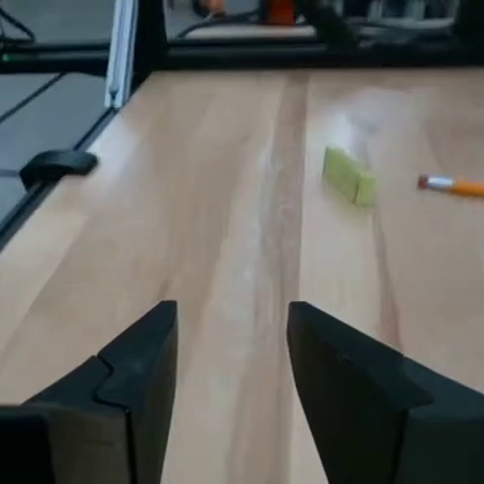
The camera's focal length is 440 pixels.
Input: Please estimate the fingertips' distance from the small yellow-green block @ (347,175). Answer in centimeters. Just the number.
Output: 20.9
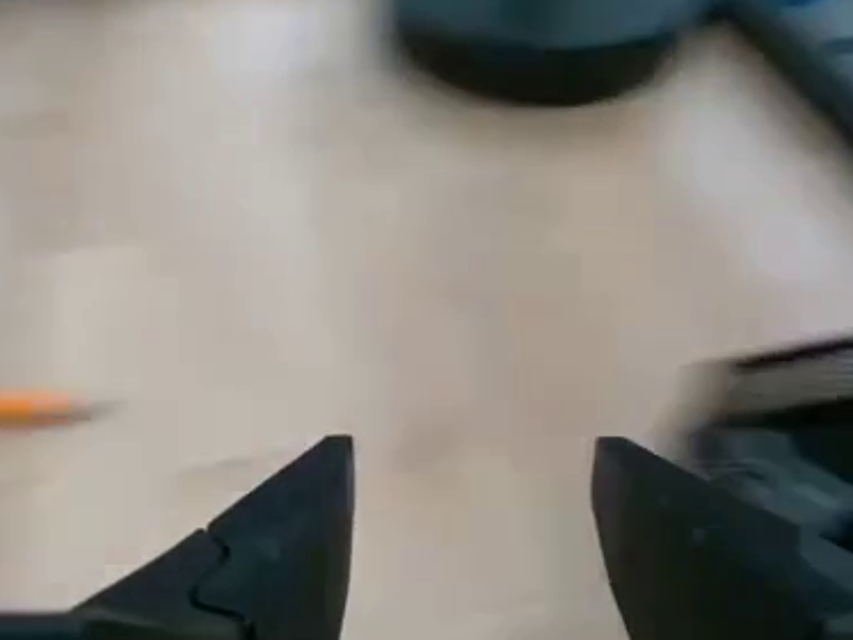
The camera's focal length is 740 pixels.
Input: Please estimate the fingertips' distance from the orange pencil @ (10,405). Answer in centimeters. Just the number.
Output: 16.2
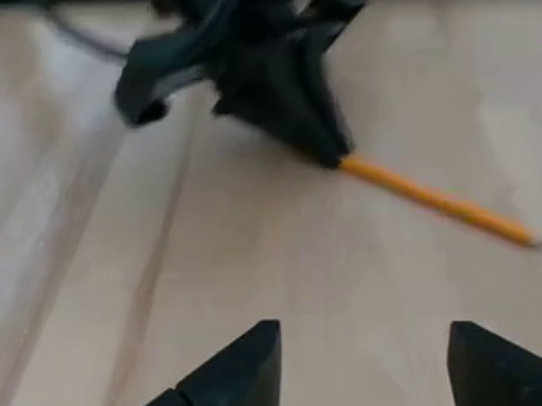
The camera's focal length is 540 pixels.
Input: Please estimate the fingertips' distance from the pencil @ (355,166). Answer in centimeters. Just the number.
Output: 22.1
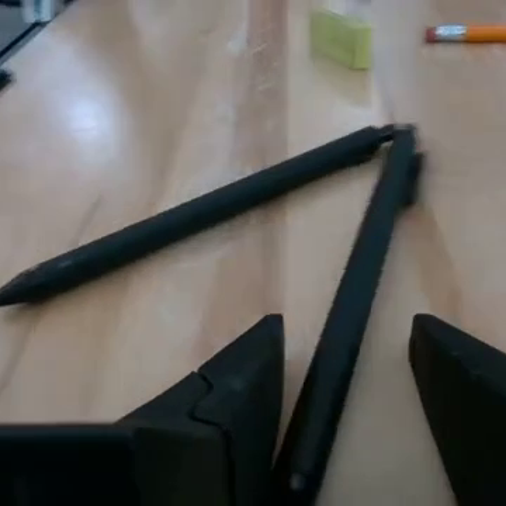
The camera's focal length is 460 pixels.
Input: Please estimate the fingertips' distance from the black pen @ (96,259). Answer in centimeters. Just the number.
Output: 7.4
